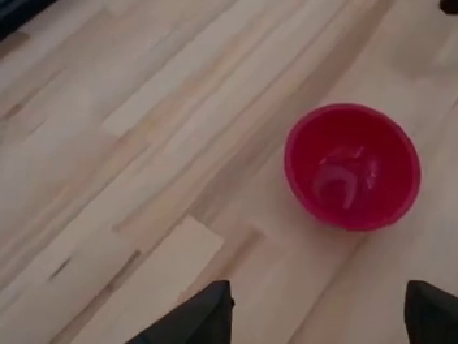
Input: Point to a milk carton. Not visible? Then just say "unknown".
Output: unknown
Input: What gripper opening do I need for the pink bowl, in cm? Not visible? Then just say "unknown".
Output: 11.8 cm
